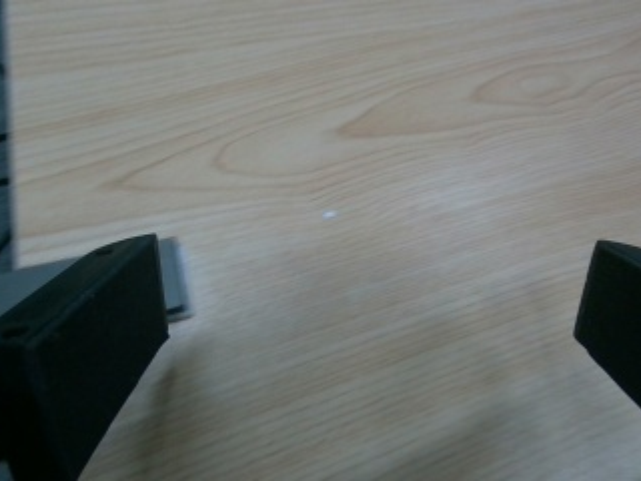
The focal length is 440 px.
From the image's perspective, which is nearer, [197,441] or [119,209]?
[197,441]

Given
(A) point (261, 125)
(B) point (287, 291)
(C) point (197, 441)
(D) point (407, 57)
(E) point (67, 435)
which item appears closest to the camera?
(E) point (67, 435)

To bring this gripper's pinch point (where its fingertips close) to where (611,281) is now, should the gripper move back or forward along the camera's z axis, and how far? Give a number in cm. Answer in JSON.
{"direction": "back", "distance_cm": 3.2}

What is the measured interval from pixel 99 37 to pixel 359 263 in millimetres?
137

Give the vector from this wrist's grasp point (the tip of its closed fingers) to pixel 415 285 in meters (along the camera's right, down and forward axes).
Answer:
(0.015, 0.005, 0.010)

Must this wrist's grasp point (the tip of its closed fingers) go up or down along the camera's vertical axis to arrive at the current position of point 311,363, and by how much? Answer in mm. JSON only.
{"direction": "down", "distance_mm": 24}

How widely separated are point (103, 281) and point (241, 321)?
0.160 feet

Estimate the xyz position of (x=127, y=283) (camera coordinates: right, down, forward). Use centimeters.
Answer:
(-3.3, 0.7, 7.6)

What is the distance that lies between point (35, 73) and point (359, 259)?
136mm

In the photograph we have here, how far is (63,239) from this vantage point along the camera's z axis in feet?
0.406

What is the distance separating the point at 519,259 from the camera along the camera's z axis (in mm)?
130

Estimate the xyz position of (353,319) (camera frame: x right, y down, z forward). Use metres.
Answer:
(0.009, 0.021, 0.117)

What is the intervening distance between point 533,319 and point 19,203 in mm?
152

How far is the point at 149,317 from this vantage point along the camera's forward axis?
3.27 inches

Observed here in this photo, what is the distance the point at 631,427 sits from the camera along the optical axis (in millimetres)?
107

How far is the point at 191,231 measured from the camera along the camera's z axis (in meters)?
0.128

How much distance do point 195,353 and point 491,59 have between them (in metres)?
0.163

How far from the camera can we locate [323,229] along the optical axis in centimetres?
13.1

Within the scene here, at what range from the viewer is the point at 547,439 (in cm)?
10.4

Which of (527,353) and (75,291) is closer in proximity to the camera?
(75,291)

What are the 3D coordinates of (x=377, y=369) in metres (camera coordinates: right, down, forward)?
(0.015, 0.033, 0.110)

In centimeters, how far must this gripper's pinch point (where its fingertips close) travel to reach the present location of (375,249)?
1.7

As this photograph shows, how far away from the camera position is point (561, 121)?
164 millimetres

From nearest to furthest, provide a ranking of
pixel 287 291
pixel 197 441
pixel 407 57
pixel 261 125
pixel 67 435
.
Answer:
pixel 67 435
pixel 197 441
pixel 287 291
pixel 261 125
pixel 407 57

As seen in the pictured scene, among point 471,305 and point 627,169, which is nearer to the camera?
point 471,305

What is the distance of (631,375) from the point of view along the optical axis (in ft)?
0.257
